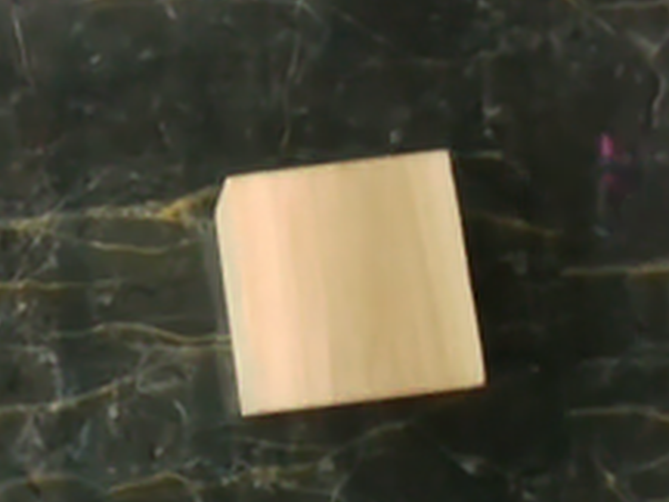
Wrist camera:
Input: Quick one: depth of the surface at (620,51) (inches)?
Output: 17.2 in.
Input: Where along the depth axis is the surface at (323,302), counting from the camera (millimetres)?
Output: 360 mm.
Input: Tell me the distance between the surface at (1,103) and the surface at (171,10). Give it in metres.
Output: 0.059 m.
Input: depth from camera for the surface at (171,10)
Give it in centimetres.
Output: 42.0 cm.
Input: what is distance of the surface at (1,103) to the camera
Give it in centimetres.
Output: 40.9 cm.
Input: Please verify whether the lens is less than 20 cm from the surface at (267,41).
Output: No.
